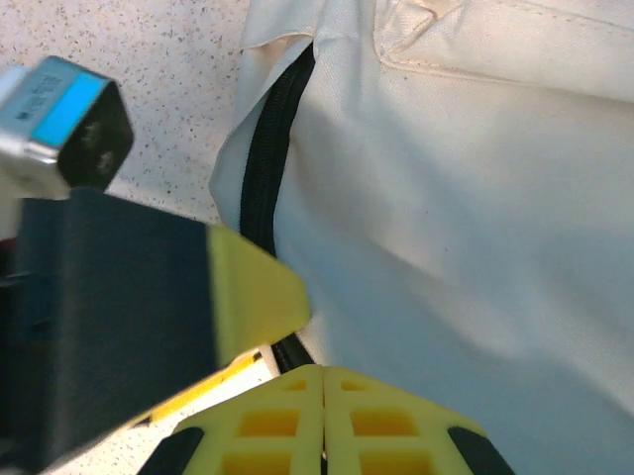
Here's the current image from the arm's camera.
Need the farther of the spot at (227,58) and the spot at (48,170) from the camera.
spot at (227,58)
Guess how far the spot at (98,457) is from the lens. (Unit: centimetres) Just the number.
27.3
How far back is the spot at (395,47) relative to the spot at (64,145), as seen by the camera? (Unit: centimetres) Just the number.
8.4
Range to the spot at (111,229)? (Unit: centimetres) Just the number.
9.0
